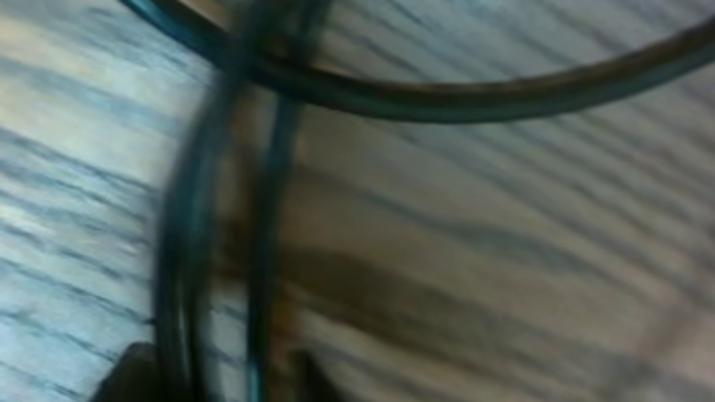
distance camera to pixel column 240, row 317 (metres) ... 0.112
pixel column 154, row 284 depth estimate (metres) ... 0.111
range to pixel column 593, row 400 (metres) ... 0.125
depth of pixel column 711, row 268 (metres) ... 0.119
distance pixel column 389, row 356 to pixel column 432, row 154 (metres) ... 0.036
pixel column 432, row 154 range from camera (metres) ... 0.109
pixel column 389, row 356 camera distance (metres) ... 0.119
